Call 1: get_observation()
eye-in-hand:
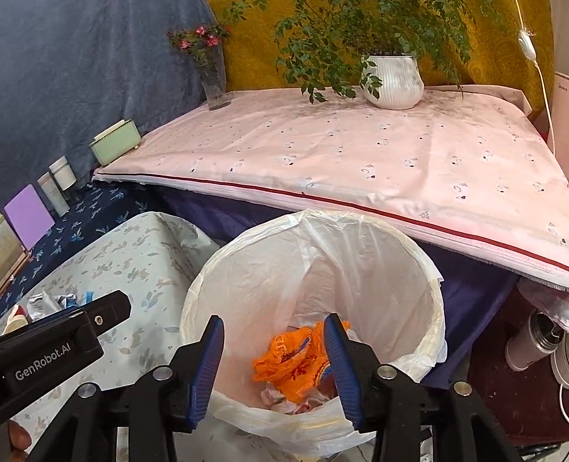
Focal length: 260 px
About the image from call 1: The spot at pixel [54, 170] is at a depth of 73 centimeters.
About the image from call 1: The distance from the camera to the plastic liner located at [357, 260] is 33 centimeters.
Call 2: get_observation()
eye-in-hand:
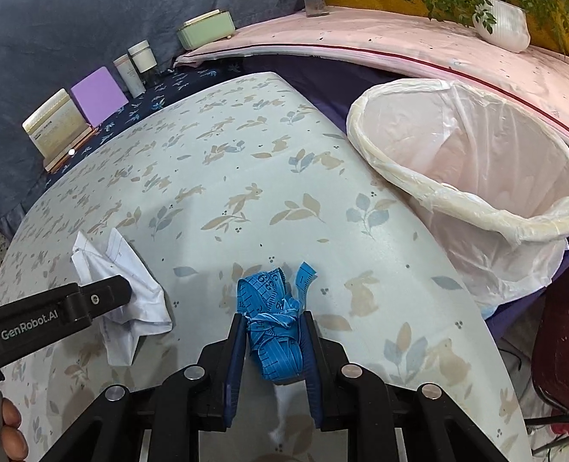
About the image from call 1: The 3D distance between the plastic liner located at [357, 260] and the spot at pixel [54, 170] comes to 110 centimeters.
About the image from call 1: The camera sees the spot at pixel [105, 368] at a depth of 22 centimeters.
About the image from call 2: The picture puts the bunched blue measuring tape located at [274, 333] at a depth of 11 centimeters.
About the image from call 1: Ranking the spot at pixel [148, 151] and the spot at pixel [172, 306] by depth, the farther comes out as the spot at pixel [148, 151].
